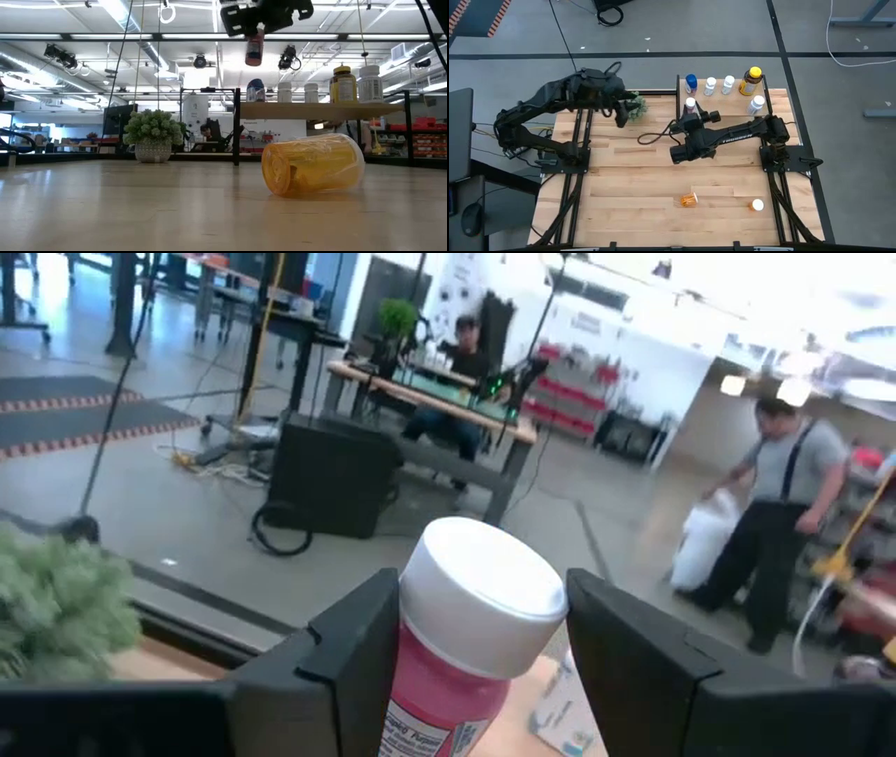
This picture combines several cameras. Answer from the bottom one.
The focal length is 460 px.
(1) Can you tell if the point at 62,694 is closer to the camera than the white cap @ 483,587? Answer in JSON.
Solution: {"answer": true}
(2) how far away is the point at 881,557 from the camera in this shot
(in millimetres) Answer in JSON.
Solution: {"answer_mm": 3200}
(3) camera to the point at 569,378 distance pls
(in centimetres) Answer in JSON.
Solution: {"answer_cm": 487.6}
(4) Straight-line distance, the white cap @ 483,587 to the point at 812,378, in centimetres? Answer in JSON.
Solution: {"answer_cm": 558.7}
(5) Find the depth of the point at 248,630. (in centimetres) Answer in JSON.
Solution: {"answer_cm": 164.0}
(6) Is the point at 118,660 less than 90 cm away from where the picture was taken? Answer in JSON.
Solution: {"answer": true}
